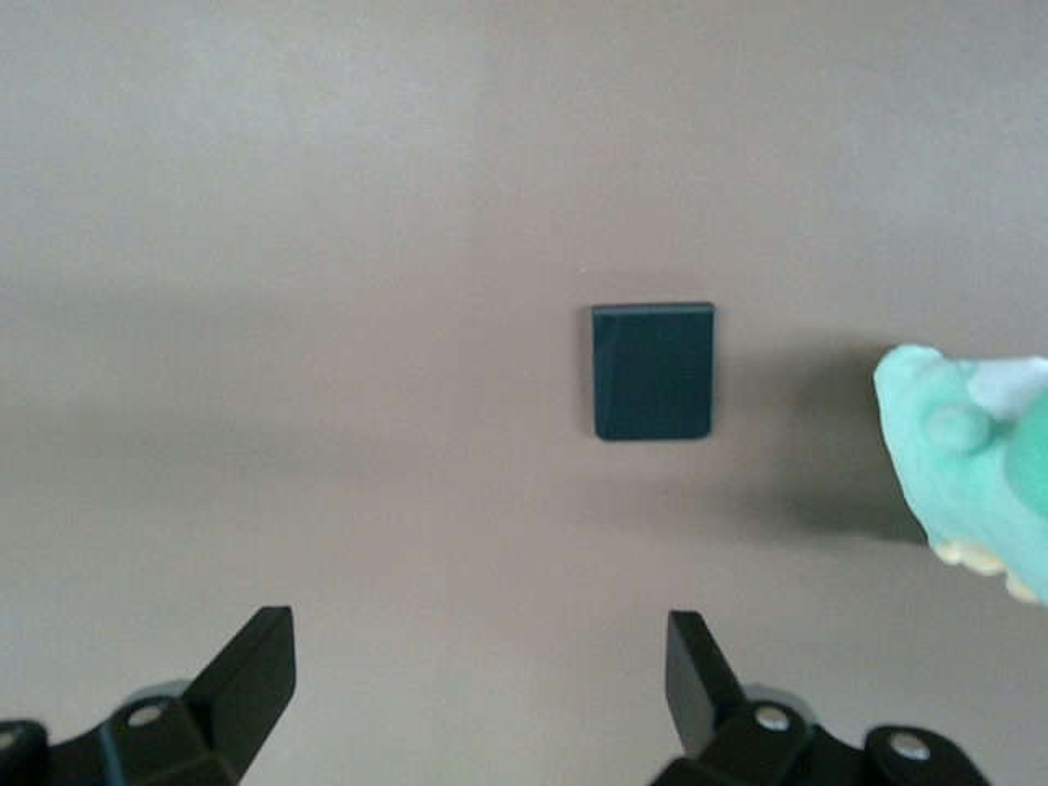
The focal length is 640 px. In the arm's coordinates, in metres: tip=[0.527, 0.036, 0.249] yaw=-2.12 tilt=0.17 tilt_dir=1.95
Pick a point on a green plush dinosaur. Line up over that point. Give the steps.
Green plush dinosaur: pixel (962, 421)
Going straight down, the gripper lands at: (547, 390)
Gap right in the picture ~ 0.202 m
Gap up in the picture ~ 0.010 m (as if seen from straight overhead; perspective puts the point's pixel below the landing spot)
Picture right, in the arm's axes = (cos(yaw), sin(yaw)) = (cos(-2.12), sin(-2.12)) = (-0.522, -0.853)
Picture up, in the arm's axes = (-sin(yaw), cos(yaw)) = (0.853, -0.522)
Move = gap right * picture right + gap up * picture up = 0.202 * (-0.522, -0.853) + 0.010 * (0.853, -0.522) = (-0.097, -0.178) m
Target = tip + move = (0.527, 0.036) + (-0.097, -0.178) = (0.430, -0.142) m
Distance to move = sqrt((-0.097)**2 + (-0.178)**2) = 0.203 m
Already lined up (within 0.02 m)? 0.203 >= 0.02, so no
